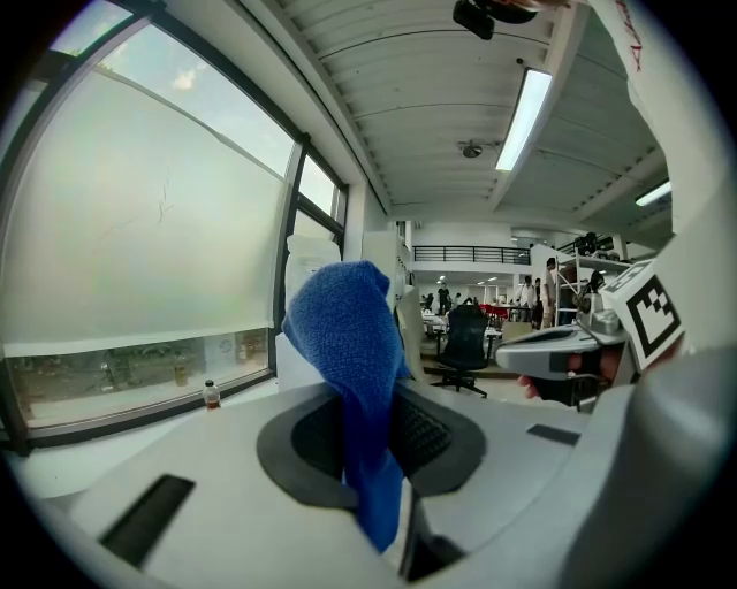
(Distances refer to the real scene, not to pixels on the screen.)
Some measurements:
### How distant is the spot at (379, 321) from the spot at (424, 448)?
The segment joining the spot at (424, 448) and the spot at (379, 321) has a length of 6.7 centimeters.

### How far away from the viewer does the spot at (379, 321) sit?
Looking through the camera, the spot at (379, 321) is about 9.2 centimeters away.

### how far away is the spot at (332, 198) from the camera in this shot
Relative to the camera, the spot at (332, 198) sits at a depth of 208.2 centimeters.

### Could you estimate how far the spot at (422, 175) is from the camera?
The distance between the lens and the spot at (422, 175) is 222.8 centimeters.

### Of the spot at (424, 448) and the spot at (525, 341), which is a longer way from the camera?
As for the spot at (424, 448) and the spot at (525, 341), the farther away is the spot at (525, 341).

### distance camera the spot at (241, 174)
The distance between the camera and the spot at (241, 174) comes out to 87.6 centimeters.

